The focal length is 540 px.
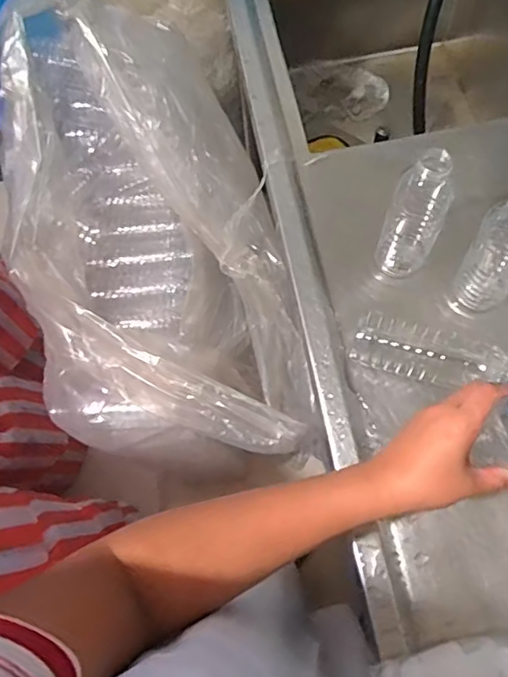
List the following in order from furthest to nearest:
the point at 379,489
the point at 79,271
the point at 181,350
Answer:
the point at 79,271
the point at 181,350
the point at 379,489

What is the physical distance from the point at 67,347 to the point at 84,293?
79 mm

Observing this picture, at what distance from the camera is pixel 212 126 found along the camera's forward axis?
841 millimetres

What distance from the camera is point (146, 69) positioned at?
0.757 m

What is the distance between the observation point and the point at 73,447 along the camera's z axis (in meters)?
1.366

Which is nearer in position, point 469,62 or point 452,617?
point 452,617

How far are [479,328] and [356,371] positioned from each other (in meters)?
0.148

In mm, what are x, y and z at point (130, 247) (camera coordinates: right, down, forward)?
(-206, -155, 901)

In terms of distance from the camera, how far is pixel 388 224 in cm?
55.7

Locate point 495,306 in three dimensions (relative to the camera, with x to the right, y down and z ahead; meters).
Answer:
(0.263, -0.035, 0.576)

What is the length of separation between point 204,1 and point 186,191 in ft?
1.813

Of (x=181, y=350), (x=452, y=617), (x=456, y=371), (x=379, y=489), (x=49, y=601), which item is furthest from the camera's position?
(x=181, y=350)

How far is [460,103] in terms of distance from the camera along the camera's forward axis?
111.9 cm

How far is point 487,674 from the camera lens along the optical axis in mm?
436

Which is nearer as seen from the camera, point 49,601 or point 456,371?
point 49,601

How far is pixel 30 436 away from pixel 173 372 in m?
0.602

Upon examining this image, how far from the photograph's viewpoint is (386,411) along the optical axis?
1.830 ft

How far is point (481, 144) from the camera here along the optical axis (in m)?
0.646

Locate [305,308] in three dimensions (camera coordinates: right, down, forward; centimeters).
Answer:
(5.6, -3.3, 58.3)

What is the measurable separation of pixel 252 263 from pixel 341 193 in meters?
0.184

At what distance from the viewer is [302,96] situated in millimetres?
1181

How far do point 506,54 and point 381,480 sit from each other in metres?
0.947

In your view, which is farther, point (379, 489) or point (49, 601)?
point (379, 489)
